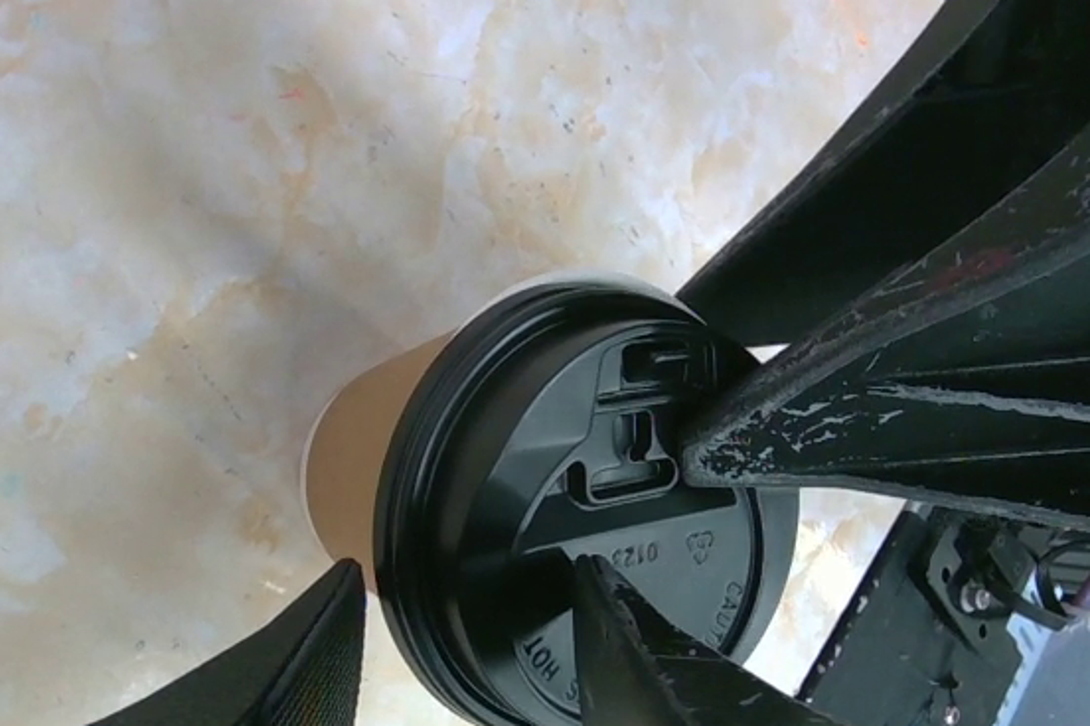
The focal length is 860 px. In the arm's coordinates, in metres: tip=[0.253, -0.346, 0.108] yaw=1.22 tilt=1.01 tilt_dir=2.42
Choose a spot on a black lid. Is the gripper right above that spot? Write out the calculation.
Black lid: at (532, 472)
Where the gripper would land: (468, 578)
Error right in the picture ≈ 0.006 m
Error up in the picture ≈ 0.018 m
Picture right, in the arm's axes = (cos(yaw), sin(yaw)) = (cos(1.22), sin(1.22)) = (0.344, 0.939)
Picture up, in the arm's axes = (-sin(yaw), cos(yaw)) = (-0.939, 0.344)
Move = error right * picture right + error up * picture up = 0.006 * (0.344, 0.939) + 0.018 * (-0.939, 0.344) = (-0.015, 0.012) m
Target = tip + move = (0.253, -0.346) + (-0.015, 0.012) = (0.238, -0.334) m
Length of the move = sqrt((-0.015)^2 + 0.012^2) = 0.019 m
Lined up (within 0.02 m)? 0.019 < 0.02, so yes
